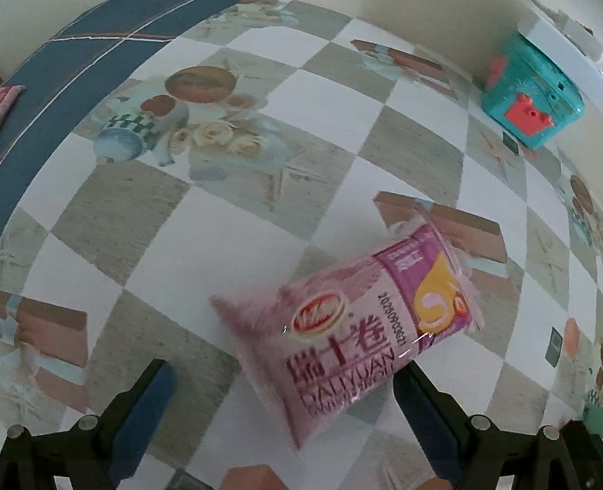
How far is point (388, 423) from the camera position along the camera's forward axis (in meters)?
0.109

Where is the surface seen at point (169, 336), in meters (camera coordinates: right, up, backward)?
(-0.057, -0.038, -0.110)

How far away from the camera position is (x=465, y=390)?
11.9 cm

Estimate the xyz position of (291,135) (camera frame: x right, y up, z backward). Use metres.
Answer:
(-0.005, 0.063, -0.156)

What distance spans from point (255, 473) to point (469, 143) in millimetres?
247

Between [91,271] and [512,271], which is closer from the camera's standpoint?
[91,271]

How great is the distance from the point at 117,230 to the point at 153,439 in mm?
103

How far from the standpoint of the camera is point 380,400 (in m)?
0.113

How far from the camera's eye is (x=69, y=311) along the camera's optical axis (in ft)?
0.346

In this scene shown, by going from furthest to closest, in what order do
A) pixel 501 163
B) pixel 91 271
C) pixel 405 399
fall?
1. pixel 501 163
2. pixel 91 271
3. pixel 405 399

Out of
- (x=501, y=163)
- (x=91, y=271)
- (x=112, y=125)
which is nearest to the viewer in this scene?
(x=91, y=271)

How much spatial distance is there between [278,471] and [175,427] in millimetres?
50

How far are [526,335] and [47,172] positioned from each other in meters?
0.327

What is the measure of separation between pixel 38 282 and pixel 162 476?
0.121 meters

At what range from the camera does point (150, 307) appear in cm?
11.3

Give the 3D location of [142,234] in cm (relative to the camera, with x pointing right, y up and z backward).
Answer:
(-7.7, 0.7, -12.5)

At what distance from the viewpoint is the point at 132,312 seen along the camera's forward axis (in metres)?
0.111

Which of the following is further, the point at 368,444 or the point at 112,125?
the point at 112,125

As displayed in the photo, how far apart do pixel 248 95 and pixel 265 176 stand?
67mm

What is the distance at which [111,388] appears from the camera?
0.097m

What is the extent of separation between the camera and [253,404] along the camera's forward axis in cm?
10.5

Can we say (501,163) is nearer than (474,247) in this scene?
No

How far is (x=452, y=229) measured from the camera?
15.0 cm
